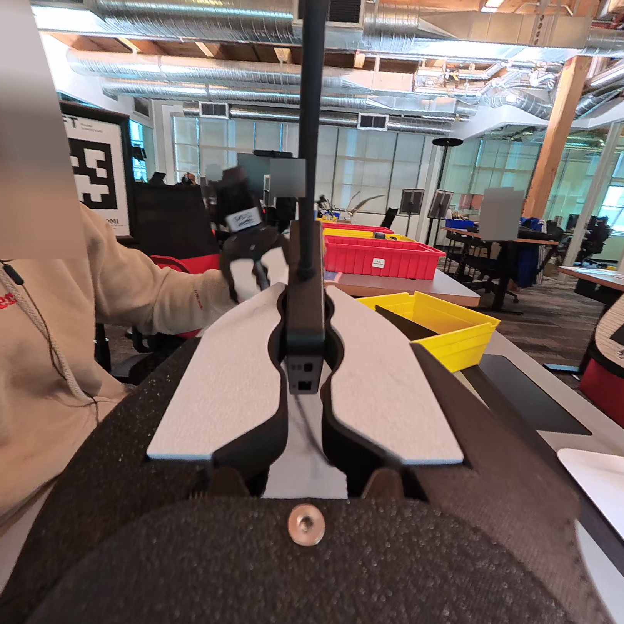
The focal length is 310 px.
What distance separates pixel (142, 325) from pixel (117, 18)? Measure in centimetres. ~430.9 centimetres
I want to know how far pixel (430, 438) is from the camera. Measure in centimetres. ~6.8 centimetres
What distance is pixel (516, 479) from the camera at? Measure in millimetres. ~61 millimetres
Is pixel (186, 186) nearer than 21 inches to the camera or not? nope
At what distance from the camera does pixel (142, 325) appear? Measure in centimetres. ~56.1 centimetres
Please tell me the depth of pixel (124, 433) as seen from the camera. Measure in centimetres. ~6.6 centimetres
